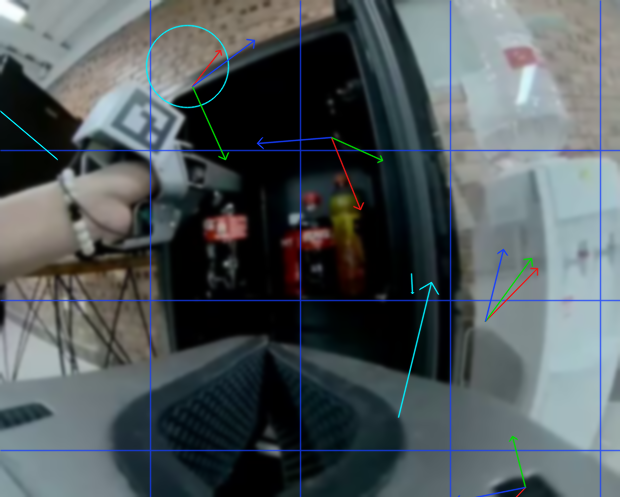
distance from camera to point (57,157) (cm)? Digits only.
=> 52.0
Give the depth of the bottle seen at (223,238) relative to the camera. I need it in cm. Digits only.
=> 27.0
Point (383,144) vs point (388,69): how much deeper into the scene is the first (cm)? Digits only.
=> 7.5
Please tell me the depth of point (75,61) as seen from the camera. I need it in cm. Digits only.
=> 129.9
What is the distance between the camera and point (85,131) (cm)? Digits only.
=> 16.0
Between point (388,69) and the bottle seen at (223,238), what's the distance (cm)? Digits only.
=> 24.7
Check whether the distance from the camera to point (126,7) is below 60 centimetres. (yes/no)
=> No.
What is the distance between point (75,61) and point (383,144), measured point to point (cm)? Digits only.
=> 302.9
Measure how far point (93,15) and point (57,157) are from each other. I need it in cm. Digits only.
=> 225.5
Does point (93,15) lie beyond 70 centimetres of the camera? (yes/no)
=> Yes.
